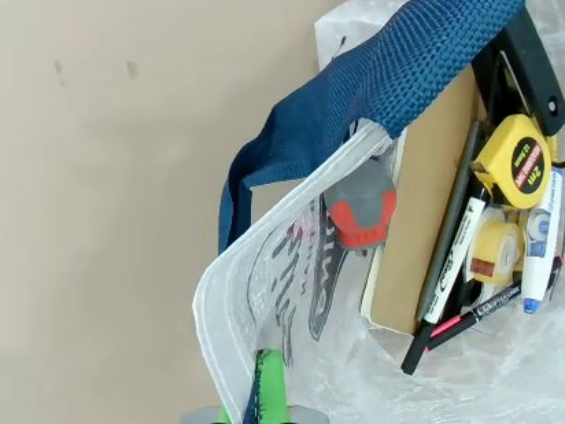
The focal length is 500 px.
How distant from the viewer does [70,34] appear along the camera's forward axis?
1.083ft

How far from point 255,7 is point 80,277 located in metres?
0.242

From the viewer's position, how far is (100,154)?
0.346 meters

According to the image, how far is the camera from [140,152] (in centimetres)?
35.0

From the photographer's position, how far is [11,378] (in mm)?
358

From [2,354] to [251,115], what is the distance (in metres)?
0.280

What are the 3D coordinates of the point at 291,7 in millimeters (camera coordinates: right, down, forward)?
(8, -152, 349)

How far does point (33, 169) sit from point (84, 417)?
8.24 inches

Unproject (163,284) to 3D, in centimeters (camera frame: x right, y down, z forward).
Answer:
(-8.9, 5.5, 36.5)

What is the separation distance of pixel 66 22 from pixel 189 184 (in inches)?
6.12

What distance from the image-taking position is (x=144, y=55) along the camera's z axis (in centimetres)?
34.0

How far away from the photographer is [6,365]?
355 millimetres

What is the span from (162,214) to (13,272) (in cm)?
13.0

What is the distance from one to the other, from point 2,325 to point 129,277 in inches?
4.67

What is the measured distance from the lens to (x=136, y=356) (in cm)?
36.9

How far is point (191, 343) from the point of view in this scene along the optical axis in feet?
1.231

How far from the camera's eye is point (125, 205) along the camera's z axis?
0.353 metres

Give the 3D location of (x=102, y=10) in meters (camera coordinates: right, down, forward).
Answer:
(-0.131, -0.150, 0.331)
